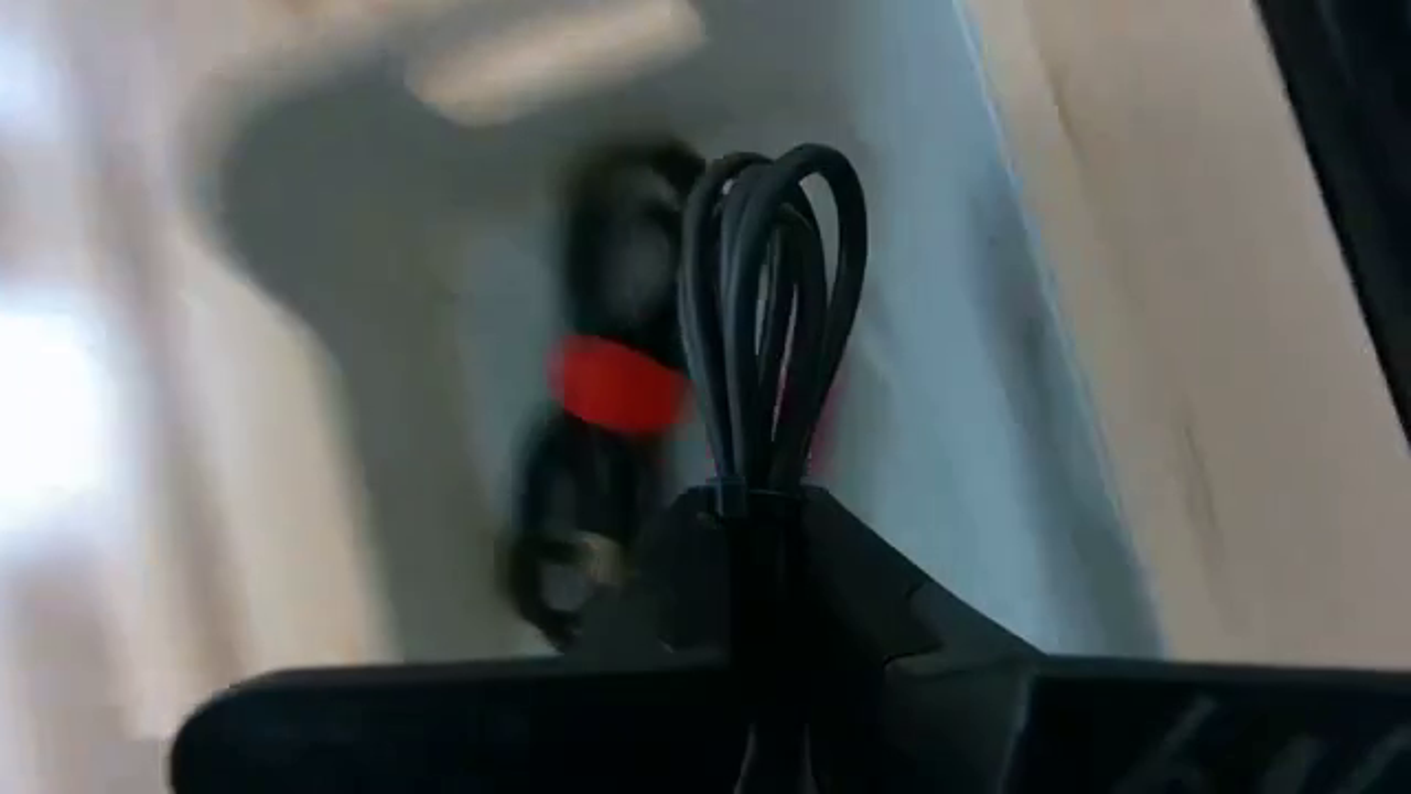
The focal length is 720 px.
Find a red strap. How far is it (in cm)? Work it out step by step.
Position in the image: (625, 393)
Edge pixels: (555, 367), (680, 408)
Size in pixels = √((680 - 555)² + (408 - 367)²) = 132 px
True size ≈ 3.5 cm
Distance from the camera = focal length × true size / size in pixels = 720 × 3.5 / 132 = 19.1 cm
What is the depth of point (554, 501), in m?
0.193
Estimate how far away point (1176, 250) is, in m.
0.183
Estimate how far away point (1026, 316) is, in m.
0.187
